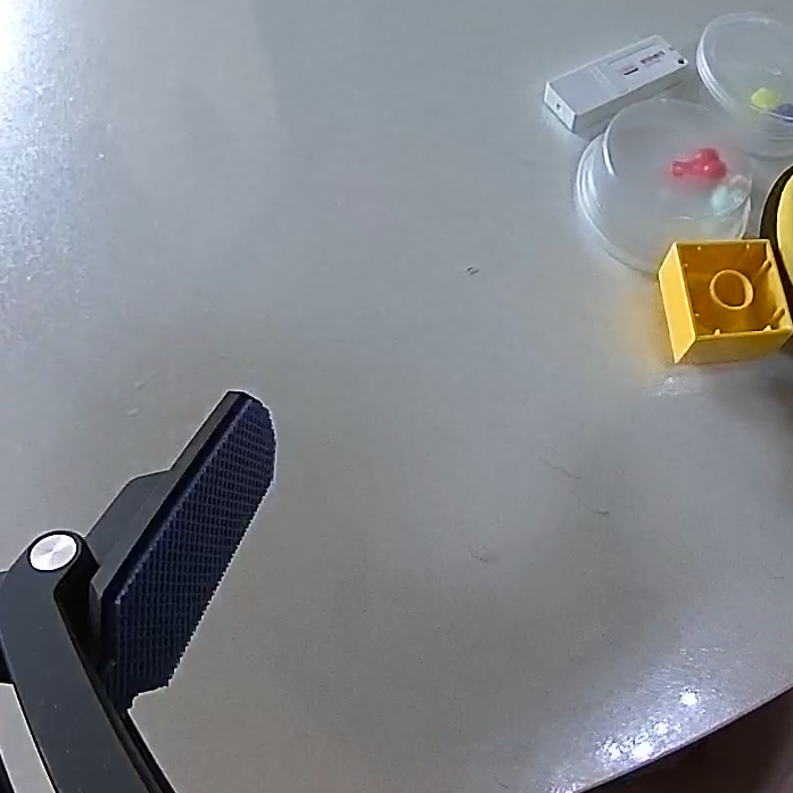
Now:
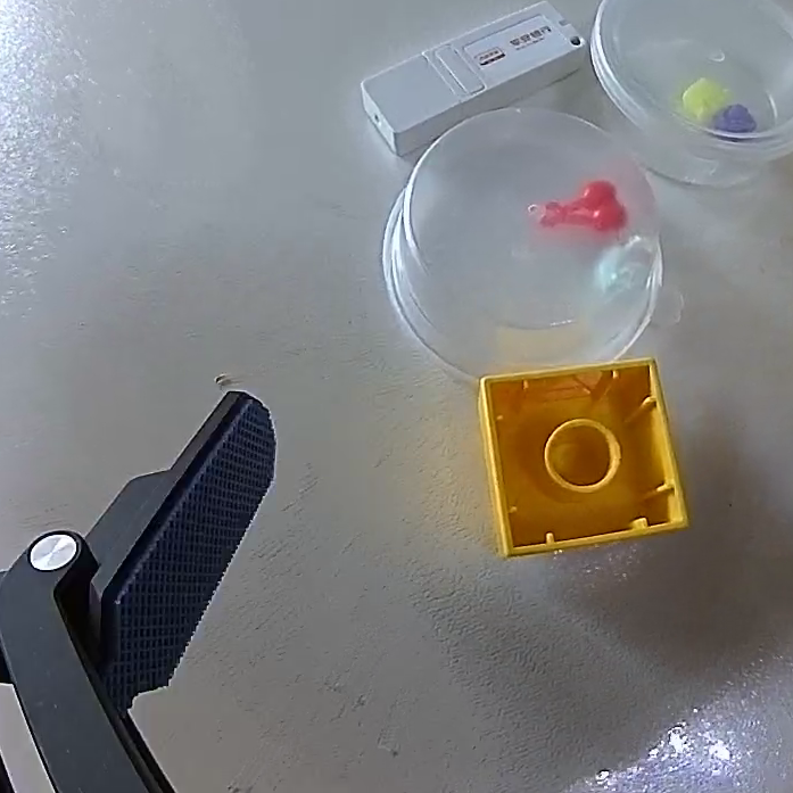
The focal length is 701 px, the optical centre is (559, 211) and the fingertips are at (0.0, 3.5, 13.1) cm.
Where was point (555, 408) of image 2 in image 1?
[715, 262]
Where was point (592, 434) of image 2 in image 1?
[736, 279]
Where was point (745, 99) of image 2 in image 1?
[791, 100]
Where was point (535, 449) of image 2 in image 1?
[706, 284]
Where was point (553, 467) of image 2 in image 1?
[716, 294]
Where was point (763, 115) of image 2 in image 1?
out of view
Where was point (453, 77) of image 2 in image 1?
[607, 82]
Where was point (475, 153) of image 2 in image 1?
[630, 128]
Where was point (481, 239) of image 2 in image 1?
[637, 183]
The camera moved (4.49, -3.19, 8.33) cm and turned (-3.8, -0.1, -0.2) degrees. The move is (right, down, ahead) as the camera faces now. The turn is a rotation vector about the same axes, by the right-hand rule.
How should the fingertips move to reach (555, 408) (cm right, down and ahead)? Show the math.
Match in image 1: (715, 262)
Lens distortion: small
Corrected for the turn = (715, 262) rotated by (3.8, 0.1, 0.2) degrees = (716, 216)
Disparity in y = 216 - 408 = -192 px
Pixels from centre = 216 - 211 = 5 px
Depth = (focal length * move down - pixels from centre * move ahead) / disparity = (701 * (-3.19) - 5 * 8.33) / (-192) = (-2236.19 - 41.65) / (-192) = -2277.84 / (-192) = 11.9 cm
Right of the camera = (x - centre x) * depth / focal length = (555 - 559) * 11.9 / 701 = -0.1 cm
Down from the camera = (y - centre y) * depth / focal length = (408 - 211) * 11.9 / 701 = 3.3 cm
From the fingertips = (right, down, depth) - fingertips = (-0.1, 3.3, 11.9) - (0.0, 3.5, 13.1) = (-0.1, -0.2, -1.2) cm
Between the fingers? yes
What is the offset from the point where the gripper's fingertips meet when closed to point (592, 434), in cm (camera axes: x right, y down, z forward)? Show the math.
Match in image 1: (736, 279)
Lens distortion: small
Corrected for the turn = (736, 279) rotated by (3.8, 0.1, 0.2) degrees = (736, 233)
Disparity in y = 233 - 434 = -201 px
Pixels from centre = 233 - 211 = 22 px
Depth = (focal length * move down - pixels from centre * move ahead) / disparity = (701 * (-3.19) - 22 * 8.33) / (-201) = (-2236.19 - 183.26) / (-201) = -2419.45 / (-201) = 12.0 cm
Right of the camera ~ 0.6 cm
Down from the camera ~ 4.0 cm
From the fingertips = (right, down, depth) - fingertips = (0.6, 4.0, 12.0) - (0.0, 3.5, 13.1) = (0.6, 0.5, -1.1) cm
Between the fingers? yes
